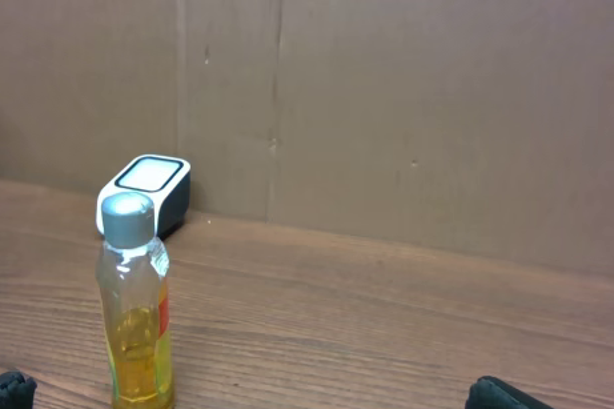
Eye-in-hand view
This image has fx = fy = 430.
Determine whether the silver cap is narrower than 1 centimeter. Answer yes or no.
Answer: No.
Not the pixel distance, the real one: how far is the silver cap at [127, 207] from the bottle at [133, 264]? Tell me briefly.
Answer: Around 3.6 centimeters.
